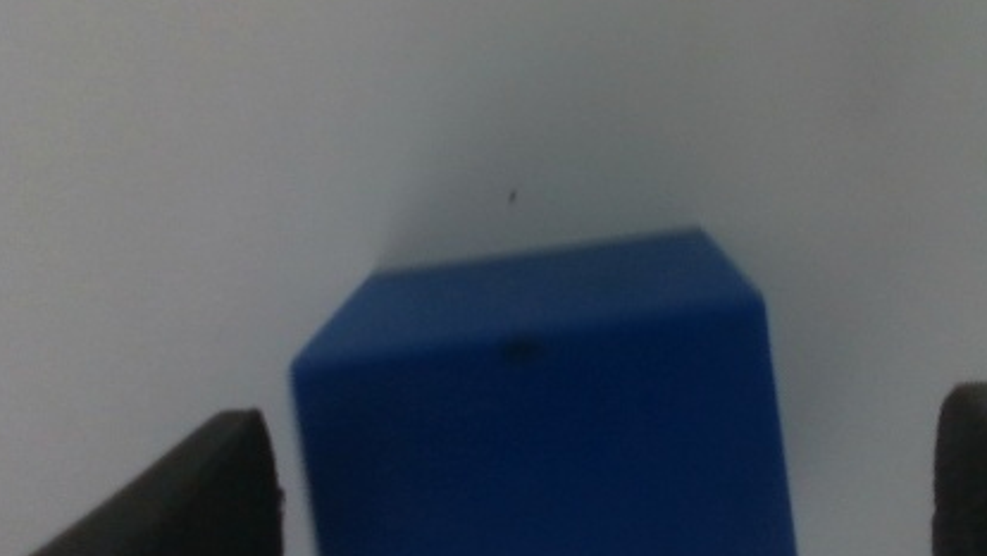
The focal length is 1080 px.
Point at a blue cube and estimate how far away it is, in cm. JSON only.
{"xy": [544, 430], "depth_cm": 13.0}
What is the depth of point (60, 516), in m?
0.179
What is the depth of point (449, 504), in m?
0.130
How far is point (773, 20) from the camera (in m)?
0.166
